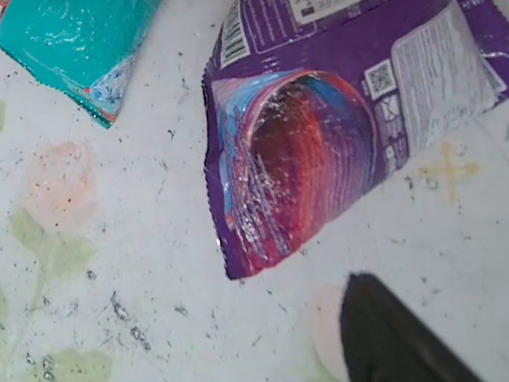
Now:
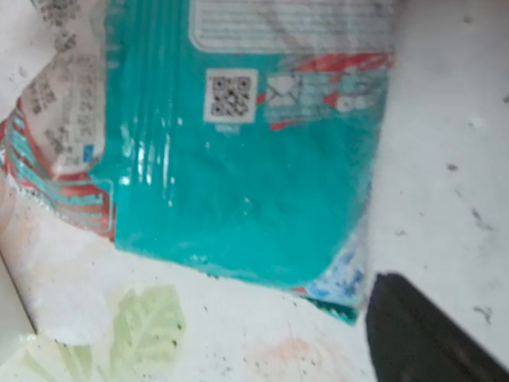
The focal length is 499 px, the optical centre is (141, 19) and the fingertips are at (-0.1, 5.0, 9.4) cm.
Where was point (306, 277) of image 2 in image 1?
[93, 76]
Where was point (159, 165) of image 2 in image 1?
out of view
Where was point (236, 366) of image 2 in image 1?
[27, 157]
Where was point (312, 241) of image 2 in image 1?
[104, 51]
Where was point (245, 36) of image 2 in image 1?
out of view
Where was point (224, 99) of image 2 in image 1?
out of view
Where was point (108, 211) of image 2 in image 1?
out of view
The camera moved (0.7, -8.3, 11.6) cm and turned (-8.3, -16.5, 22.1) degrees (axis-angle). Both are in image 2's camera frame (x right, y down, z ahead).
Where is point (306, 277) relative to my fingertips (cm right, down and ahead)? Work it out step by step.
Match in image 1: (93, 76)
Lens distortion: small
With the camera's turn undone = (93, 76) rotated by (8.3, 16.5, -22.1) degrees = (246, -9)
Shift in y = -9 − 277 = -286 px
Pixels from centre = -9 − 19 = -28 px
Depth = (focal length × move down − pixels from centre × move ahead) ÷ shift = (499 × (-8.3) − (-28) × 11.6) ÷ (-286) = (-4141.7 − (-324.8)) ÷ (-286) = -3816.9 ÷ (-286) = 13.3 cm
Right of the camera ≈ 4.5 cm
Down from the camera ≈ 6.5 cm
From the fingertips = (right, down, depth) − fingertips = (4.5, 6.5, 13.3) − (-0.1, 5.0, 9.4) = (4.6, 1.5, 3.9) cm
Would the fingertips close on that exact spot? no
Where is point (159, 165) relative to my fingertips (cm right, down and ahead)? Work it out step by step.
Match in image 1: out of view, so can't triangulate
Estimated depth ≈ 11.7 cm
Right of the camera ≈ 0.4 cm
Down from the camera ≈ 3.2 cm
From the fingertips = (right, down, depth) − fingertips = (0.4, 3.2, 11.7) − (-0.1, 5.0, 9.4) = (0.5, -1.8, 2.3) cm
Would the fingertips close on that exact spot? no
